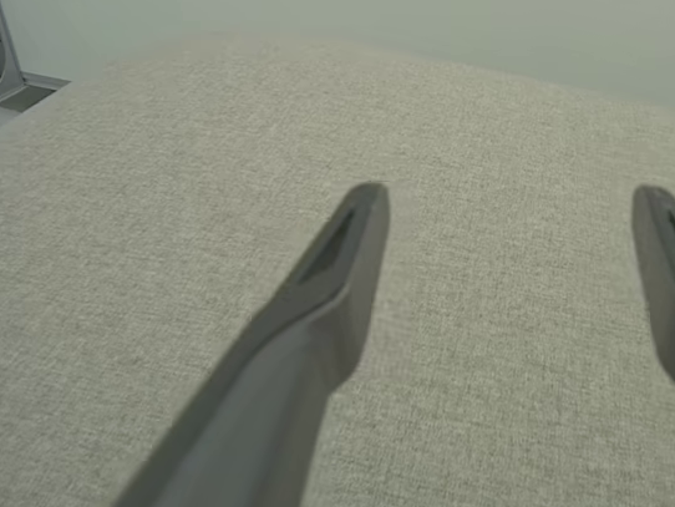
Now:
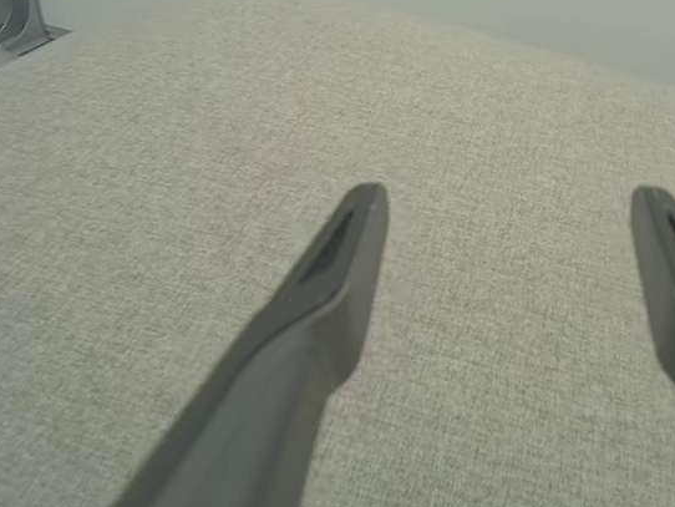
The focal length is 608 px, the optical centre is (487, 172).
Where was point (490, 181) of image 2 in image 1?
[481, 227]
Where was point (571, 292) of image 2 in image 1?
[568, 340]
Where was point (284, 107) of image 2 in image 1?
[271, 165]
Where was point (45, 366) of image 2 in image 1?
[52, 465]
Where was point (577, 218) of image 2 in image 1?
[569, 260]
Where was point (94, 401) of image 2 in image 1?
[103, 498]
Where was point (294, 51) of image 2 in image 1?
[277, 102]
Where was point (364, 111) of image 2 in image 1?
[351, 162]
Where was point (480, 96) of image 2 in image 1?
[465, 136]
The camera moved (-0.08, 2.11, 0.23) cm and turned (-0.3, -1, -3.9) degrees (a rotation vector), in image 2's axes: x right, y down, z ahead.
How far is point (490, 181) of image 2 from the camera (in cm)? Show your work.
Same point in image 1: (481, 227)
Lens distortion: small
With the camera's turn undone = (481, 227) rotated by (0.3, 1, 3.9) degrees = (488, 224)
Parallax in y = 224 − 181 = 43 px
Pixels from centre = 224 − 172 = 52 px
Depth = (focal length × move down − pixels from centre × move ahead) ÷ parallax = (608 × 2.11 − 52 × 0.23) ÷ 43 = (1282.88 − 11.96) ÷ 43 = 1270.92 ÷ 43 = 29.6 cm
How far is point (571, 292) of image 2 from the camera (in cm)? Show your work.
Same point in image 1: (568, 340)
Lens distortion: small
With the camera's turn undone = (568, 340) rotated by (0.3, 1, 3.9) degrees = (567, 342)
Parallax in y = 342 − 292 = 50 px
Pixels from centre = 342 − 172 = 170 px
Depth = (focal length × move down − pixels from centre × move ahead) ÷ parallax = (608 × 2.11 − 170 × 0.23) ÷ 50 = (1282.88 − 39.1) ÷ 50 = 1243.78 ÷ 50 = 24.9 cm
